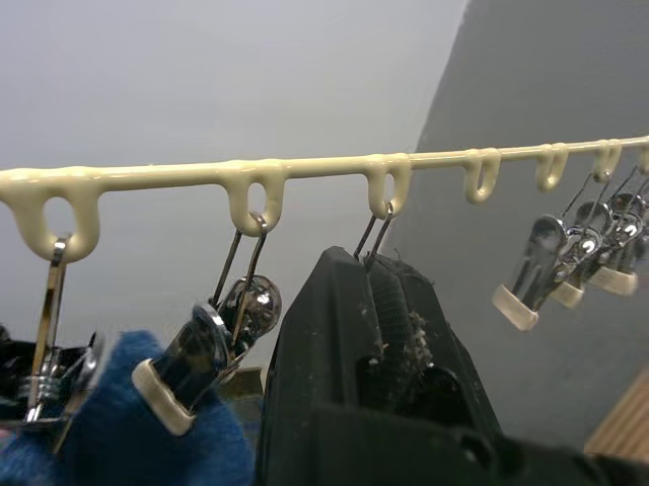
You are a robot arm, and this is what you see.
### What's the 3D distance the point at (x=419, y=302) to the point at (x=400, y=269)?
1.1 cm

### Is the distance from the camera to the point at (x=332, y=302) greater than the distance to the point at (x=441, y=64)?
no

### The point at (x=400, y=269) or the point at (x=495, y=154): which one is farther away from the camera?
the point at (x=495, y=154)

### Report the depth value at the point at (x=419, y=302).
7.7 cm

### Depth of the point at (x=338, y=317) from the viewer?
6.8 cm

